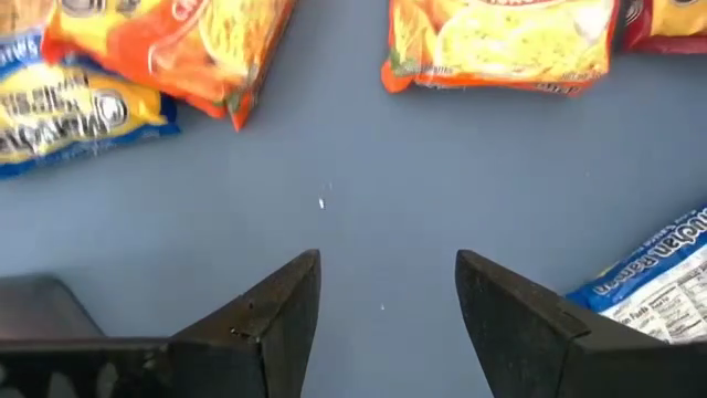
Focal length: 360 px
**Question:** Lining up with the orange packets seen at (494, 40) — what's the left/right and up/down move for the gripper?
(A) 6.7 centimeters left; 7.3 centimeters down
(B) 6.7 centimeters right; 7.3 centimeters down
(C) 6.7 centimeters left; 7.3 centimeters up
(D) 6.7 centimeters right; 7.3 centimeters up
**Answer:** (D)

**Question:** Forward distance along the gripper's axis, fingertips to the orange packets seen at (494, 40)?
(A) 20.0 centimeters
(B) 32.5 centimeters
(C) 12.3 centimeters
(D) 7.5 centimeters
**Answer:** (C)

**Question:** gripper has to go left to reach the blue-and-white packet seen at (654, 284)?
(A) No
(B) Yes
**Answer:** (A)

